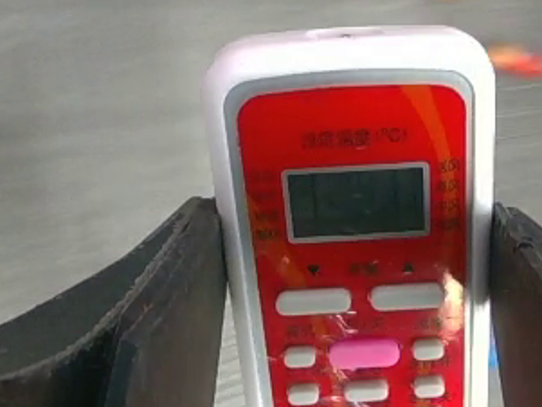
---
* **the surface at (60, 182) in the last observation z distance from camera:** 24.4 centimeters
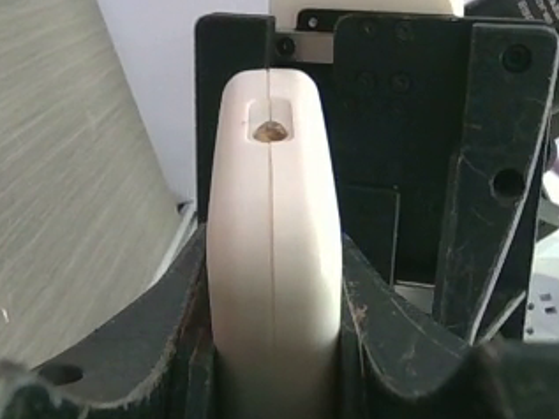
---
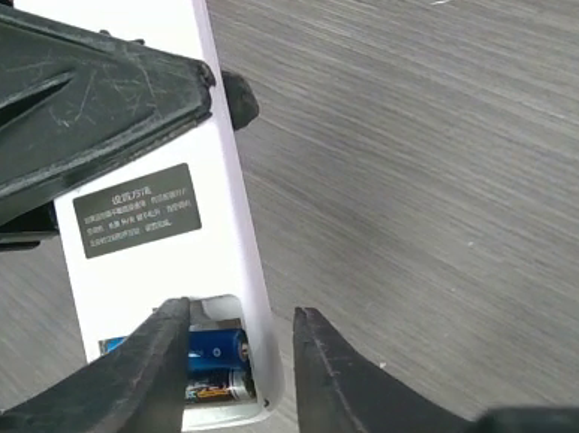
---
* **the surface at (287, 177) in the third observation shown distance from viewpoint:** 35.2 centimeters
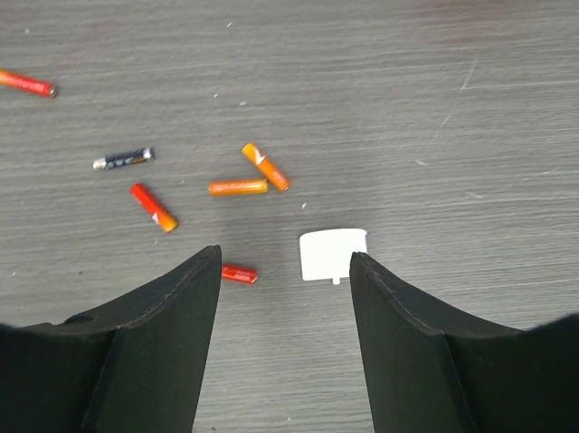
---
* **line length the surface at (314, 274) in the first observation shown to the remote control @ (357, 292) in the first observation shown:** 0.9 centimeters
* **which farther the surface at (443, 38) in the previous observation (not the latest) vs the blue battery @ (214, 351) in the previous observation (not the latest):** the surface at (443, 38) in the previous observation (not the latest)
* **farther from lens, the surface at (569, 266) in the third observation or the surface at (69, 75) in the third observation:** the surface at (569, 266) in the third observation
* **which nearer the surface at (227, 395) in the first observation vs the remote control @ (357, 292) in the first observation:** the remote control @ (357, 292) in the first observation
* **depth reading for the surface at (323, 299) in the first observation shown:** 14.3 centimeters
